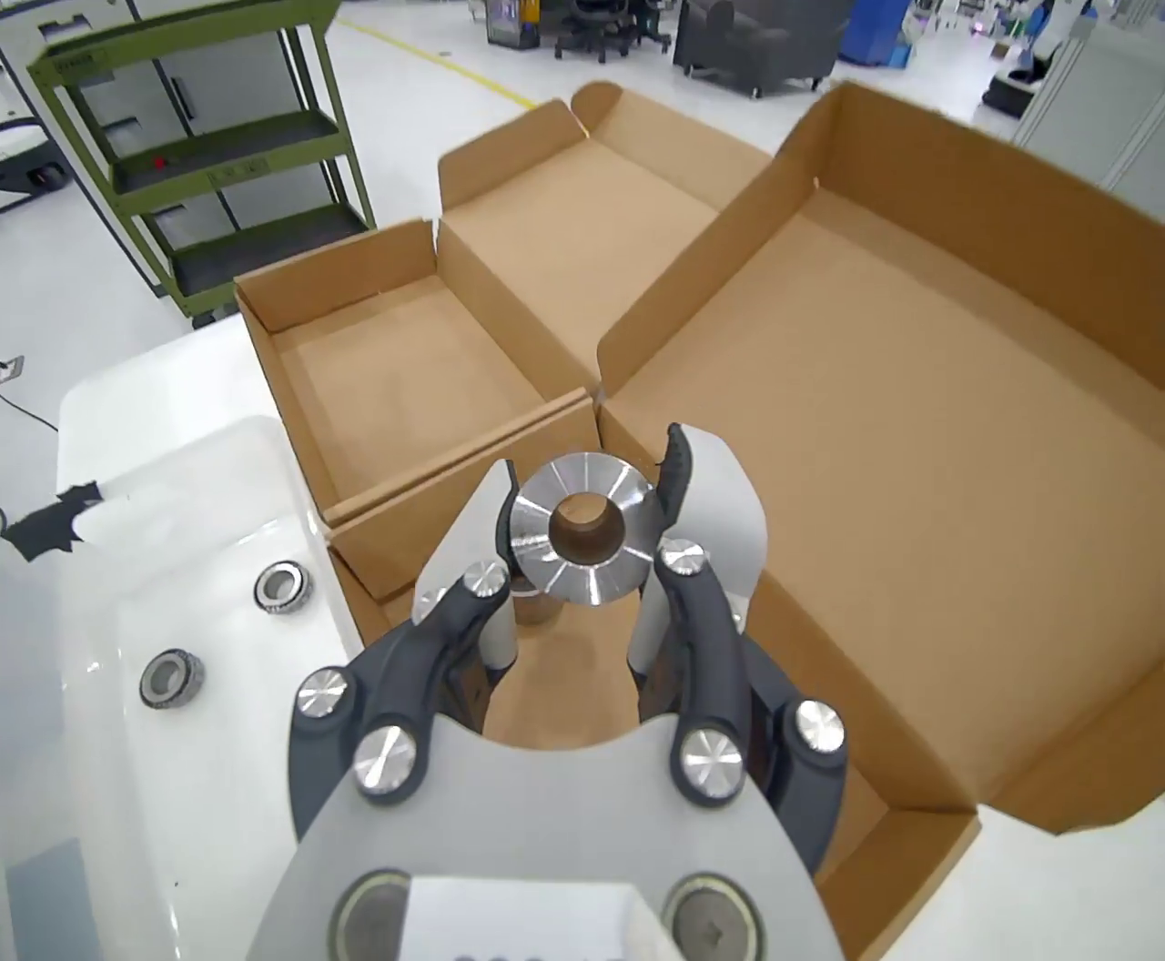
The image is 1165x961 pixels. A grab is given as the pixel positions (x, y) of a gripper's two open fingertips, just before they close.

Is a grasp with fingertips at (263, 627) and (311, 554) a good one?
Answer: No

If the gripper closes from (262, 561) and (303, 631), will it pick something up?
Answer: Yes

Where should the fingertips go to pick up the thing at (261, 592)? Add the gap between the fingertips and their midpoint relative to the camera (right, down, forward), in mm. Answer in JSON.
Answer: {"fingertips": [[285, 547], [295, 635]], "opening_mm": 71, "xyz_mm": [-203, 91, 314]}

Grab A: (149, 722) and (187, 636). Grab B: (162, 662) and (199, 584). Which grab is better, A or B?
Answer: A

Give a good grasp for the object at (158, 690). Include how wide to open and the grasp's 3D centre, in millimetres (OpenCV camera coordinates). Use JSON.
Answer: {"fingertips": [[158, 726], [197, 635]], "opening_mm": 59, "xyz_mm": [-265, 147, 281]}

